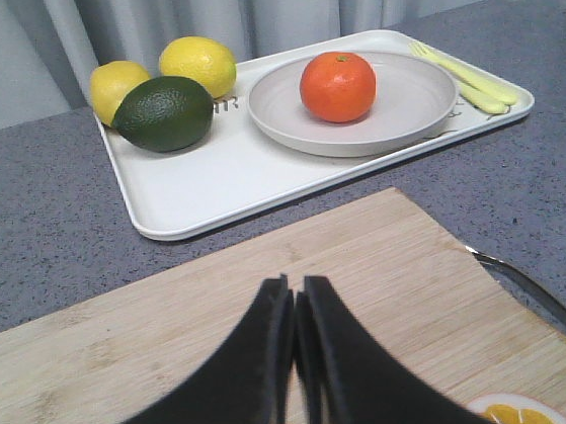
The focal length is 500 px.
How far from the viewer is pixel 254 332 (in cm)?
9.3

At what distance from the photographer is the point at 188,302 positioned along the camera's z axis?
29.7cm

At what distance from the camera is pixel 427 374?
0.805 feet

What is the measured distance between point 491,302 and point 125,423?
252 mm

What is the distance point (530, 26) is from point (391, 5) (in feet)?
0.598

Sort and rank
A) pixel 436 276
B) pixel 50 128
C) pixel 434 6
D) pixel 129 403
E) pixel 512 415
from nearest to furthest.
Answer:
pixel 512 415
pixel 129 403
pixel 436 276
pixel 50 128
pixel 434 6

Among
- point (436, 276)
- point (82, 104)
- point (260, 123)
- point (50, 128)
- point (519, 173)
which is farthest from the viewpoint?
point (82, 104)

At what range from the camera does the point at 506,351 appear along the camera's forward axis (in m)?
0.250

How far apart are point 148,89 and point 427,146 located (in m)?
0.242

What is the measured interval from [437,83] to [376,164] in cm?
14.4

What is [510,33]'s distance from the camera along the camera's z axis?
2.043 feet

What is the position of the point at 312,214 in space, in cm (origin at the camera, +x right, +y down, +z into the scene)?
(2.2, 0.2, 37.5)

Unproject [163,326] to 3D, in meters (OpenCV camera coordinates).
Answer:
(-0.067, 0.064, 0.285)

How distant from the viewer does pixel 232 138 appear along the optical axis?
0.472 meters

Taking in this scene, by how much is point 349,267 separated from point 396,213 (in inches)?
2.44

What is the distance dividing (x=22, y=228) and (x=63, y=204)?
0.114 feet

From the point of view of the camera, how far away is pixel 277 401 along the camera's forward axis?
7.8cm

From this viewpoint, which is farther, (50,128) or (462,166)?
(50,128)

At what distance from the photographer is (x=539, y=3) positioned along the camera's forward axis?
70.2 cm

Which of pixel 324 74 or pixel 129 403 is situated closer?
pixel 129 403

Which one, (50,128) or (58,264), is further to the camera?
(50,128)

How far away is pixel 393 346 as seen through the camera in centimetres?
25.9

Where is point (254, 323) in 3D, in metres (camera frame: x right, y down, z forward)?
(-0.005, 0.021, 0.097)
